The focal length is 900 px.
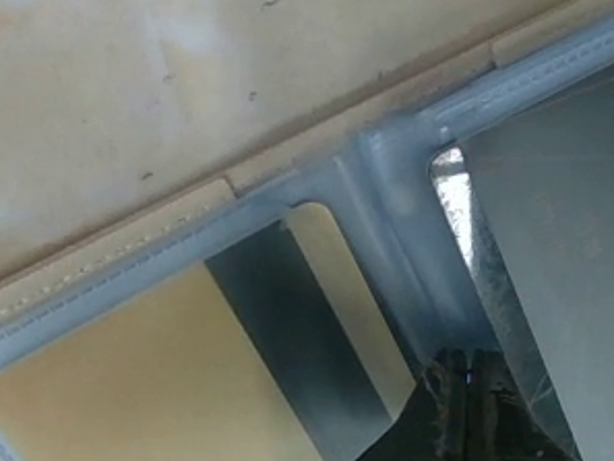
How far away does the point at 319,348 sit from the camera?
0.470ft

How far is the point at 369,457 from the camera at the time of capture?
0.098 metres

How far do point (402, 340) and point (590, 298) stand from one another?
0.033 meters

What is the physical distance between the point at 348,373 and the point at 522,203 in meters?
0.039

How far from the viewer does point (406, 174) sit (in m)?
0.136

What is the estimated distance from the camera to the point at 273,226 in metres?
0.136

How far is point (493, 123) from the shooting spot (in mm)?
136

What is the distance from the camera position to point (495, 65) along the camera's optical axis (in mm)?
135

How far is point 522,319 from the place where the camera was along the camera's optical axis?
0.146m

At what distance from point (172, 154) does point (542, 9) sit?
0.195ft

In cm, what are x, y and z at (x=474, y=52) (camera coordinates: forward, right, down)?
(13.4, 2.5, -2.7)

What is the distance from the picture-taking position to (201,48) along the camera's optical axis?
0.127 m

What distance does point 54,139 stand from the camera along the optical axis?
128 mm

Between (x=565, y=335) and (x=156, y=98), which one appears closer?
(x=156, y=98)

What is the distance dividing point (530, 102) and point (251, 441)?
0.229 feet

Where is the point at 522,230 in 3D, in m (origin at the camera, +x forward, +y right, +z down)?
(0.142, 0.035, 0.000)

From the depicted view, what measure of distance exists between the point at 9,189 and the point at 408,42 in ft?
0.193

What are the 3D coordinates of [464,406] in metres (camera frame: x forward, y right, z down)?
(0.115, 0.021, 0.023)

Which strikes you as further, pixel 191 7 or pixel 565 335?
pixel 565 335
